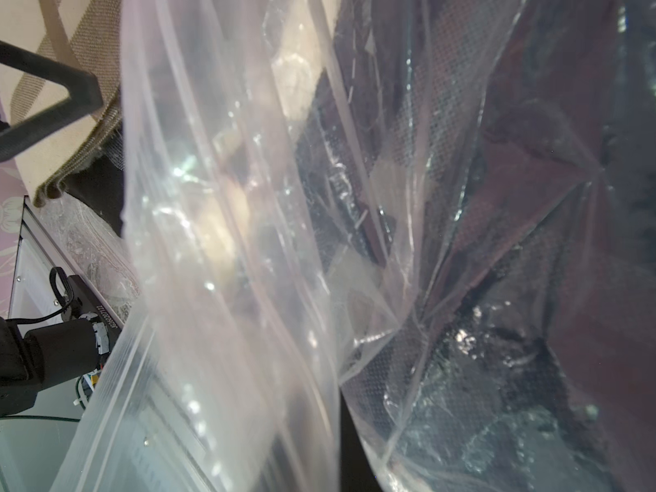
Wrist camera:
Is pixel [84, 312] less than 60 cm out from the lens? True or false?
True.

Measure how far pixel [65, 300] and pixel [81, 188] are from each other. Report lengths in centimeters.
Around 16.0 cm.

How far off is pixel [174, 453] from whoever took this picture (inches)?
Around 11.0 in.

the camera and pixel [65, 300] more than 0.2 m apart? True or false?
True.

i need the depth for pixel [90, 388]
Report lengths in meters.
Around 0.321 m.

